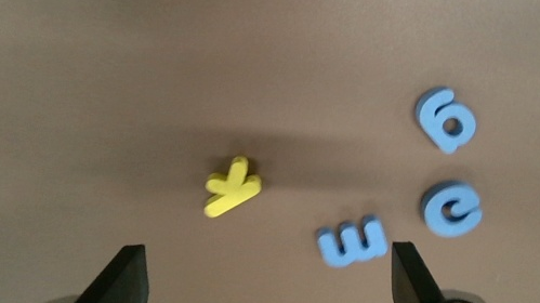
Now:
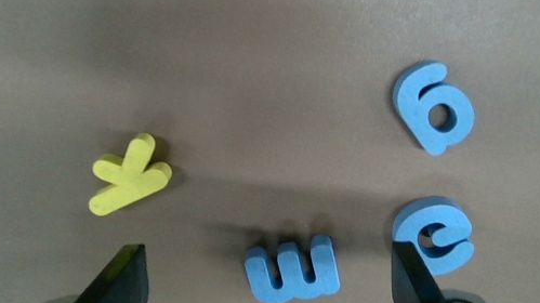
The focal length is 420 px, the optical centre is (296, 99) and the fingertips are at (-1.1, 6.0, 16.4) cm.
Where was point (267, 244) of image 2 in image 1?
[332, 225]
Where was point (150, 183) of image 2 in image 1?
[248, 191]
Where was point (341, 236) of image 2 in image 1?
[385, 214]
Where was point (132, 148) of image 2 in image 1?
[233, 169]
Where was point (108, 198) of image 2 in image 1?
[219, 204]
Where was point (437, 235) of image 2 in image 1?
[454, 208]
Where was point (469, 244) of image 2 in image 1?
[478, 212]
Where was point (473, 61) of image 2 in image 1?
[473, 82]
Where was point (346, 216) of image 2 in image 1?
[388, 200]
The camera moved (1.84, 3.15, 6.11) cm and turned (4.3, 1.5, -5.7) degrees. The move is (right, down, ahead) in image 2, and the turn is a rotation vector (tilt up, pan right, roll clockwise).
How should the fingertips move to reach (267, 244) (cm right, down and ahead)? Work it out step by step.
Same point in image 1: (332, 225)
Lens distortion: small
Without the rotation = (332, 225) rotated by (-4.3, -1.5, 5.7) degrees = (307, 262)
Parallax in x = 307 − 267 = 40 px
Pixels from centre = 307 − 296 = 11 px
Depth = (focal length × move right − pixels from centre × move ahead) ÷ parallax = (420 × 1.84 − 11 × 6.11) ÷ 40 = (772.8 − 67.21) ÷ 40 = 705.59 ÷ 40 = 17.6 cm
Right of the camera = (x − centre x) × depth ÷ focal length = (267 − 296) × 17.6 ÷ 420 = -1.2 cm
Down from the camera = (y − centre y) × depth ÷ focal length = (244 − 99) × 17.6 ÷ 420 = 6.1 cm
Offset = (right, down, depth) − fingertips = (-1.2, 6.1, 17.6) − (-1.1, 6.0, 16.4) = (-0.1, 0.1, 1.2) cm
Is that point where the fingertips would close? maybe
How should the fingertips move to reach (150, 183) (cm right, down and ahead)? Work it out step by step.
Same point in image 1: (248, 191)
Lens distortion: small
Without the rotation = (248, 191) rotated by (-4.3, -1.5, 5.7) degrees = (225, 219)
Parallax in x = 225 − 150 = 75 px
Pixels from centre = 225 − 296 = -71 px
Depth = (focal length × move right − pixels from centre × move ahead) ÷ parallax = (420 × 1.84 − (-71) × 6.11) ÷ 75 = (772.8 − (-433.81)) ÷ 75 = 1206.61 ÷ 75 = 16.1 cm
Right of the camera = (x − centre x) × depth ÷ focal length = (150 − 296) × 16.1 ÷ 420 = -5.6 cm
Down from the camera = (y − centre y) × depth ÷ focal length = (183 − 99) × 16.1 ÷ 420 = 3.2 cm
Offset = (right, down, depth) − fingertips = (-5.6, 3.2, 16.1) − (-1.1, 6.0, 16.4) = (-4.5, -2.8, -0.3) cm
Is that point where the fingertips would close? no
